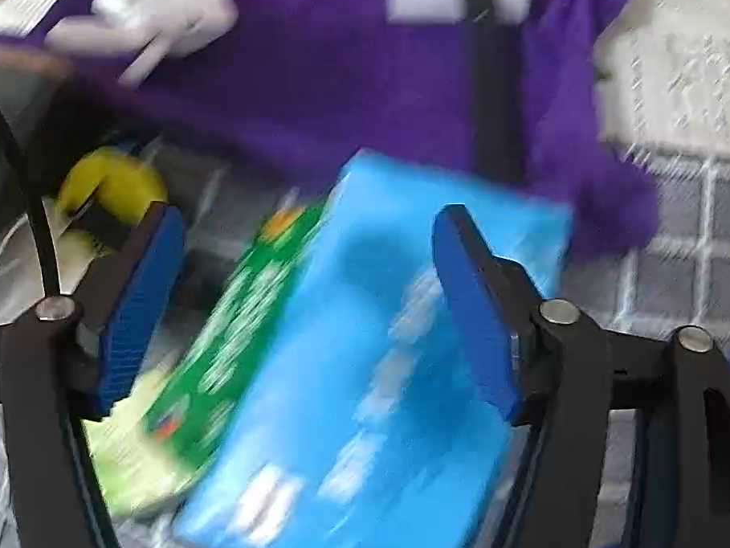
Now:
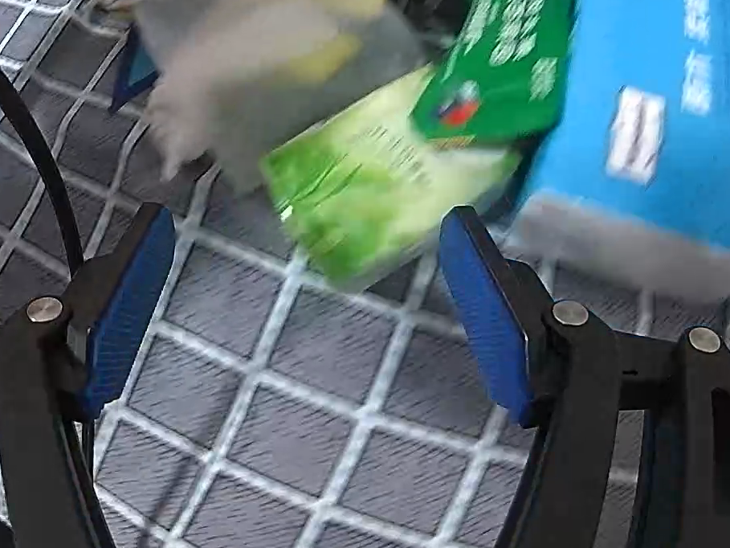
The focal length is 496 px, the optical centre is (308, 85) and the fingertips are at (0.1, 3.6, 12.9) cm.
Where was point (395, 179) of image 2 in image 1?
[121, 466]
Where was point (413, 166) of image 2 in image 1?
[135, 459]
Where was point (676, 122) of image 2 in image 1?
[311, 501]
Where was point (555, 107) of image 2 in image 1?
[208, 464]
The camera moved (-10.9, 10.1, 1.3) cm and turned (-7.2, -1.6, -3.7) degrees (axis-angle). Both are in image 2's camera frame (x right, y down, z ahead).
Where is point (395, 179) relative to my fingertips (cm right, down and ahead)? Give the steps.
In image 1: (121, 466)
Lens distortion: too large to triangulate
Depth by eye ≈ 15.4 cm
Right of the camera = (x - centre x) × depth / focal length = (395 - 308) × 15.4 / 496 = 2.7 cm
Down from the camera = (y - centre y) × depth / focal length = (179 - 85) × 15.4 / 496 = 2.9 cm
From the fingertips = (right, down, depth) - fingertips = (2.7, 2.9, 15.4) - (0.1, 3.6, 12.9) = (2.6, -0.7, 2.5) cm
Would the fingertips close on that exact spot? no
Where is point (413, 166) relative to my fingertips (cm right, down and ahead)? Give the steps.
In image 1: (135, 459)
Lens distortion: too large to triangulate
Depth by eye ≈ 15.5 cm
Right of the camera = (x - centre x) × depth / focal length = (413 - 308) × 15.5 / 496 = 3.3 cm
Down from the camera = (y - centre y) × depth / focal length = (166 - 85) × 15.5 / 496 = 2.5 cm
From the fingertips = (right, down, depth) - fingertips = (3.3, 2.5, 15.5) - (0.1, 3.6, 12.9) = (3.2, -1.1, 2.6) cm
Would the fingertips close on that exact spot? no
